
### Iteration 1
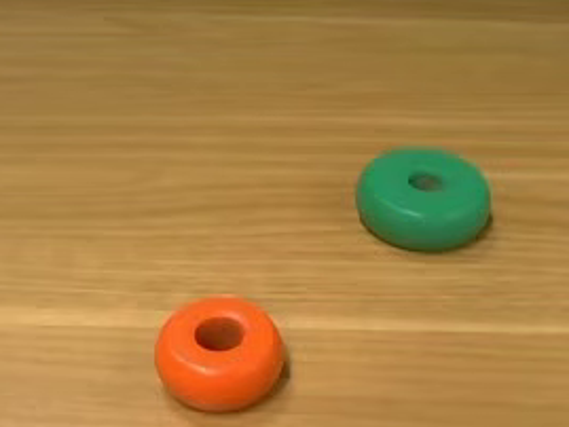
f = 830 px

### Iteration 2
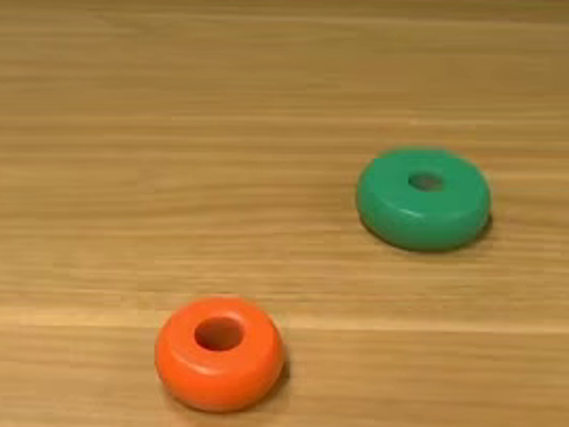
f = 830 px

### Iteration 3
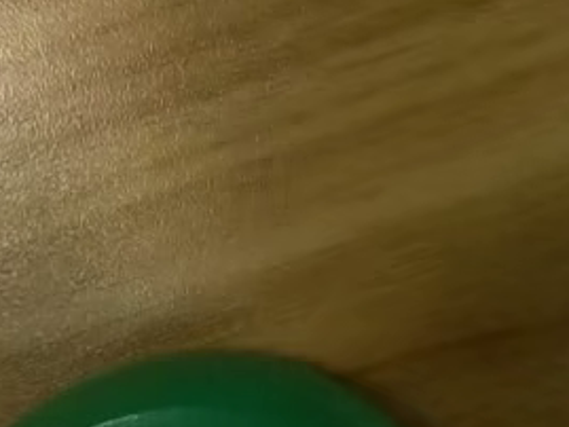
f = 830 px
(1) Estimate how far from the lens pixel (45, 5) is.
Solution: 9 cm.
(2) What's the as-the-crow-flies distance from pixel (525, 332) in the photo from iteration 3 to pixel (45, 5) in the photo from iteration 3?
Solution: 6 cm.
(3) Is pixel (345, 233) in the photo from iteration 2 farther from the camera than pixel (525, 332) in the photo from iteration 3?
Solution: Yes.
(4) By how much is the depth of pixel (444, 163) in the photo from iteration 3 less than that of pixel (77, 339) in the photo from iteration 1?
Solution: 21 cm.
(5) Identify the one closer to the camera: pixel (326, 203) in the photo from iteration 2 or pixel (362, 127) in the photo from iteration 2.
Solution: Pixel (326, 203) in the photo from iteration 2.
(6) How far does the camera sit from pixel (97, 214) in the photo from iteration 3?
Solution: 9 cm.
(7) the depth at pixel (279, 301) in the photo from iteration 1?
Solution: 32 cm.
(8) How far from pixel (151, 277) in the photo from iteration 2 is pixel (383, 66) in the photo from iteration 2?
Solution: 22 cm.
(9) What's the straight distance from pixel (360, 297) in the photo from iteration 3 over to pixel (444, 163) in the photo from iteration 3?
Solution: 2 cm.
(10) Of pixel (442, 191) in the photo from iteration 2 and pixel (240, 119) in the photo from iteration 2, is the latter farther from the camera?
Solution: Yes.
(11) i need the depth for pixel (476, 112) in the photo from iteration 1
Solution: 45 cm.
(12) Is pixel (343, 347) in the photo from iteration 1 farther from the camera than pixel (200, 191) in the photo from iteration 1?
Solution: No.
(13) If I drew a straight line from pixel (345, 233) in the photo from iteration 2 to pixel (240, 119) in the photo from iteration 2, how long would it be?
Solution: 11 cm.
